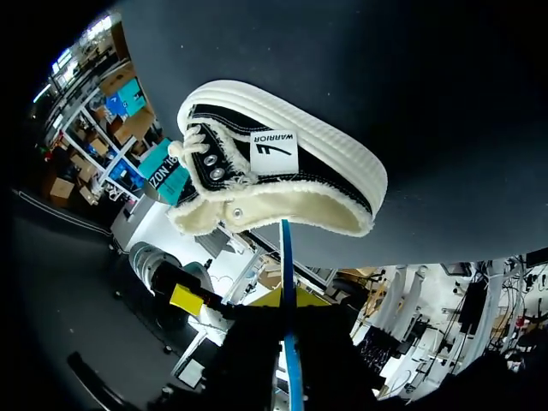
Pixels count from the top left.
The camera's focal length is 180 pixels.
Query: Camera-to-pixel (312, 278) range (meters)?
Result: Its depth is about 1.39 meters.
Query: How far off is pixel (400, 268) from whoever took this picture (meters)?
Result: I'd estimate 1.60 meters.
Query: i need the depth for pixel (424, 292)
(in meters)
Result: I'd estimate 1.70 meters.
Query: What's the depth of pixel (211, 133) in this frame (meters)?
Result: Its depth is about 0.14 meters.
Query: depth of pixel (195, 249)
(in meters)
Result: I'd estimate 3.10 meters.
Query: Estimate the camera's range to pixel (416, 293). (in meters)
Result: 1.29 meters.
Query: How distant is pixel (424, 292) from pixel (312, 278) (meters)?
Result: They're about 1.71 meters apart.
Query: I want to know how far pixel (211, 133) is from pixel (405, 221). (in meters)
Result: Around 0.21 meters, point to point.
